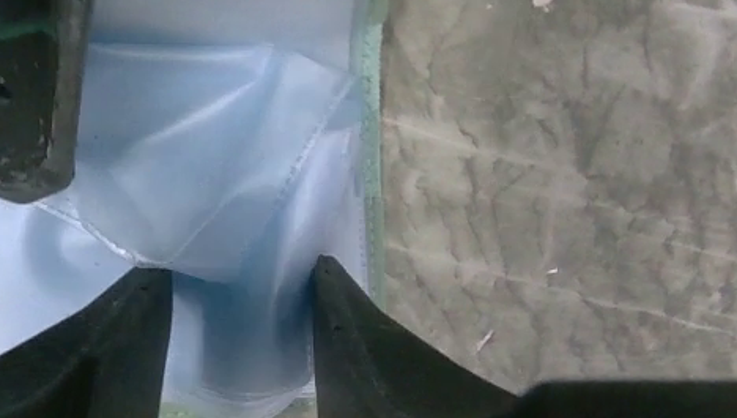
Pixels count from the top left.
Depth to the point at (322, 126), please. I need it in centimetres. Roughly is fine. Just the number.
14

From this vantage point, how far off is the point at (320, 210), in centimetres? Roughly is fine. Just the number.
14

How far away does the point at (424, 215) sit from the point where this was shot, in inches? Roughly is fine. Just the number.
6

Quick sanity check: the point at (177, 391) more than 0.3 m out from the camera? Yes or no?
No.

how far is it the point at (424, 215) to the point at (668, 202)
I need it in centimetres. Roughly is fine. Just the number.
6

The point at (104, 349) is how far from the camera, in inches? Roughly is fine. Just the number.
3

